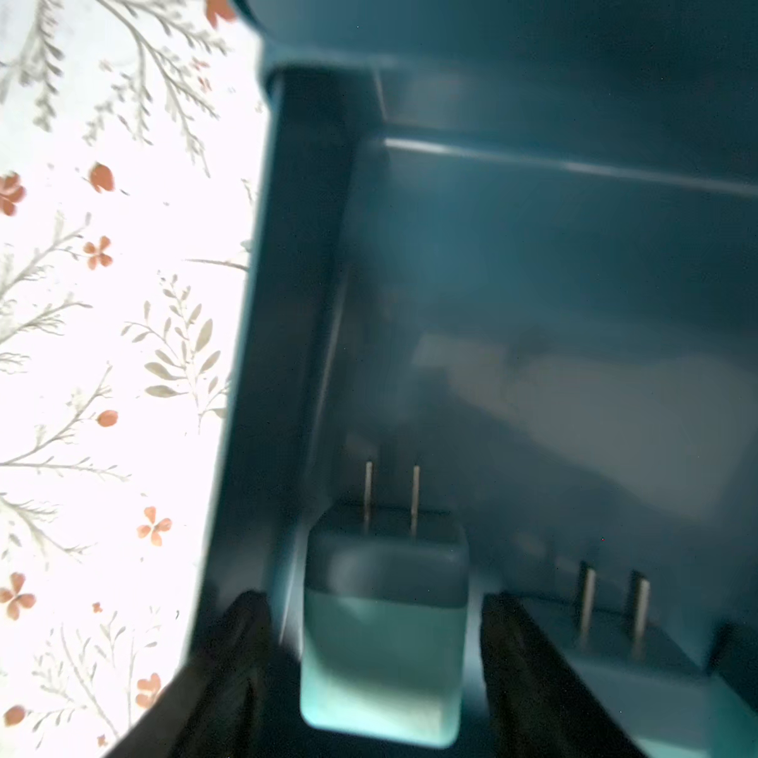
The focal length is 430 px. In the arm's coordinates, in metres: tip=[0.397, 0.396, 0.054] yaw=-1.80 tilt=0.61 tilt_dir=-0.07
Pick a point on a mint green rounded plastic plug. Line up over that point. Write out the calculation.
Mint green rounded plastic plug: at (383, 642)
Spot straight below the gripper: (386, 610)
Error right in the image ~ -0.001 m
Error up in the image ~ -0.006 m
Image right, in the arm's axes = (cos(yaw), sin(yaw)) = (cos(-1.80), sin(-1.80)) = (-0.227, -0.974)
Image up, in the arm's axes = (-sin(yaw), cos(yaw)) = (0.974, -0.227)
Move = error right * image right + error up * image up = -0.001 * (-0.227, -0.974) + (-0.006) * (0.974, -0.227) = (-0.006, 0.002) m
Target = tip + move = (0.397, 0.396) + (-0.006, 0.002) = (0.391, 0.398) m
Length of the move = sqrt((-0.006)**2 + 0.002**2) = 0.006 m
Lined up to begin with (within 0.02 m)? 0.006 < 0.02, so yes
